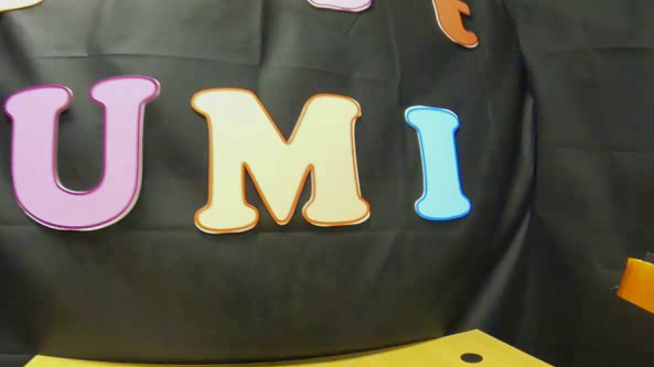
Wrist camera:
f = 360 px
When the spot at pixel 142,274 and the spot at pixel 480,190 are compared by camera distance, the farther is the spot at pixel 480,190.
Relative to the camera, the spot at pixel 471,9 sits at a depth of 891 mm.
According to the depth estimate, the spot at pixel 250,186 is 619 mm from the camera.
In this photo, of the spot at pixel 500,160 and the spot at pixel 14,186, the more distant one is the spot at pixel 500,160.
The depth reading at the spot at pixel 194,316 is 571 mm.
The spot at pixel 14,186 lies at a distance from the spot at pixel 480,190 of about 1023 mm.
